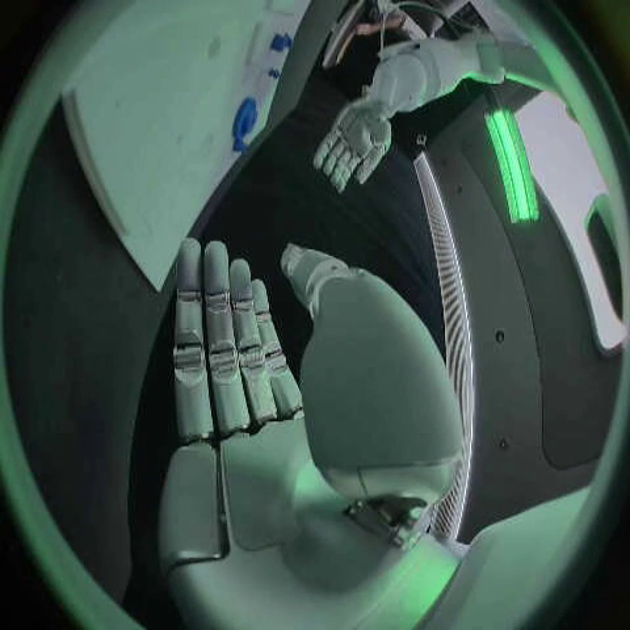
Operator: Find the distance between pixel (188, 177) and the camera.
Robot: 16.0 cm
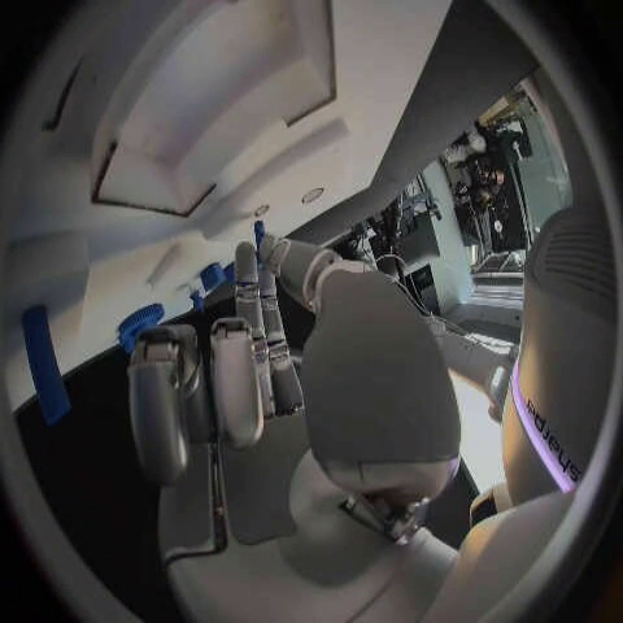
Operator: Find the distance between pixel (422, 200) and the camera.
Robot: 117.6 cm
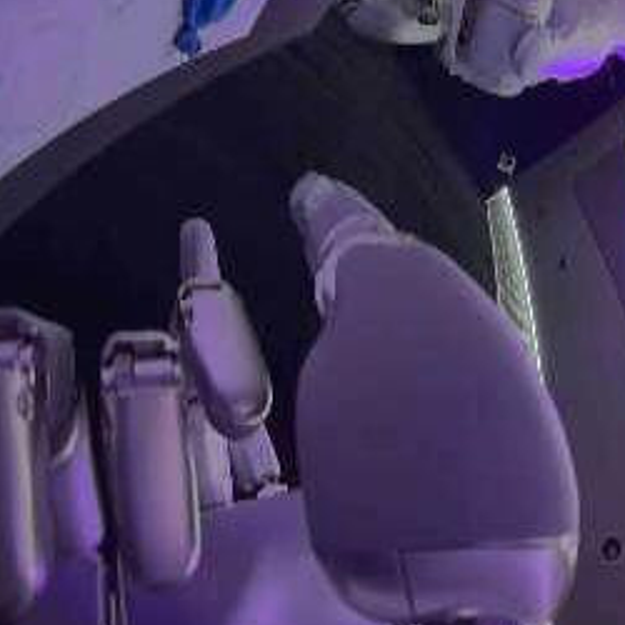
Operator: Find the distance between pixel (153, 36) and the camera.
Robot: 20.7 cm
